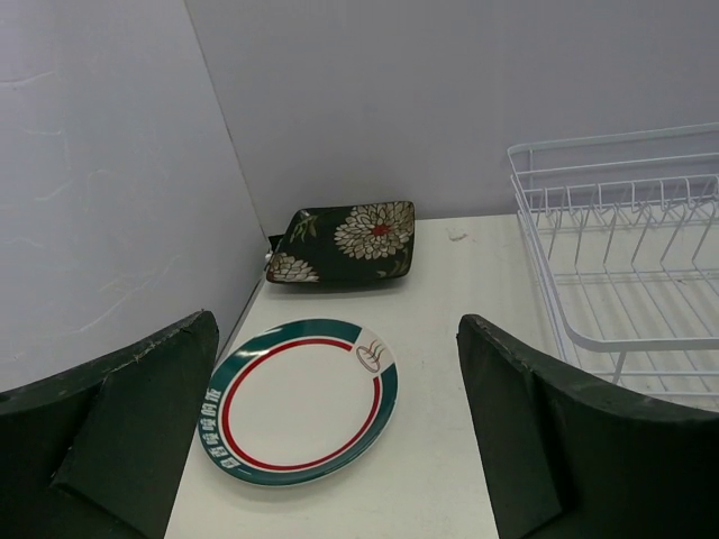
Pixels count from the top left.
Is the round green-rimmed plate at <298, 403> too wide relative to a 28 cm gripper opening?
No
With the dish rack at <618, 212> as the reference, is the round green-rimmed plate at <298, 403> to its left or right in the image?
Left
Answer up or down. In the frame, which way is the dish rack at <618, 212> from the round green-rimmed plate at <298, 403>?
Up
